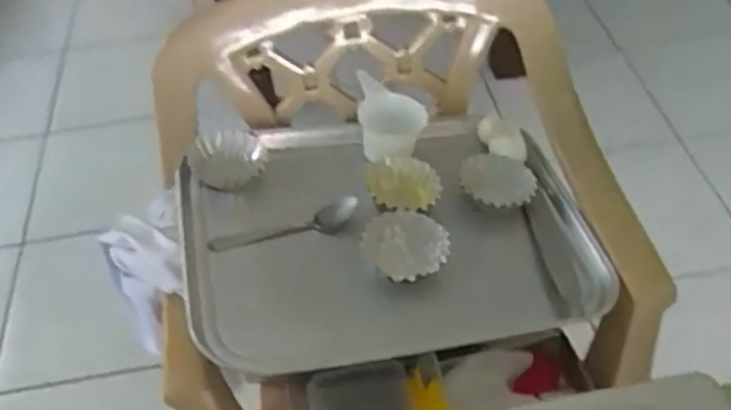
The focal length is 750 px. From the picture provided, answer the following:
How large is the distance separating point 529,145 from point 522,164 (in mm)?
69

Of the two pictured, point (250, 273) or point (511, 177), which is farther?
point (511, 177)

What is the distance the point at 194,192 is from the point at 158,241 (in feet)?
0.258

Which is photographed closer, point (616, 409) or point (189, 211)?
point (616, 409)

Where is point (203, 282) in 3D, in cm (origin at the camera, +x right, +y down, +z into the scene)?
(-17.1, 8.1, 78.7)

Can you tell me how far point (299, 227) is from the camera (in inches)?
33.28

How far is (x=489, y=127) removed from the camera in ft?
3.182

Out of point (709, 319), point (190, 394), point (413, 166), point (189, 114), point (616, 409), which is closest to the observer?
point (616, 409)

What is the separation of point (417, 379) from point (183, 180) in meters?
0.363

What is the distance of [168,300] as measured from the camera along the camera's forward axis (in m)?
0.832

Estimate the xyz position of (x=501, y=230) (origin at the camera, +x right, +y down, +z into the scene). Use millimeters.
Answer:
(163, 30, 890)

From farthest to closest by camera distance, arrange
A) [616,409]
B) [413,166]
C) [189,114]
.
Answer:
[189,114]
[413,166]
[616,409]

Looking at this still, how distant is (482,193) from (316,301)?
0.267 metres

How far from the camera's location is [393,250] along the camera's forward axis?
2.667 feet

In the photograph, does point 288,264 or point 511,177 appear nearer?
point 288,264

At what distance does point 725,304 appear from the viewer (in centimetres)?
152.6

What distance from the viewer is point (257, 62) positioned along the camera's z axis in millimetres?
1001

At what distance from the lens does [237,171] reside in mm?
939

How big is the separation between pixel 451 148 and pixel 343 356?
35.7cm

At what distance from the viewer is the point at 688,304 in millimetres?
1544

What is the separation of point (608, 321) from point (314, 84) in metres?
0.475

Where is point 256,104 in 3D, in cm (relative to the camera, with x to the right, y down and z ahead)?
(-15.0, -13.8, 102.2)

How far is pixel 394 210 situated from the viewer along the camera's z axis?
2.778ft
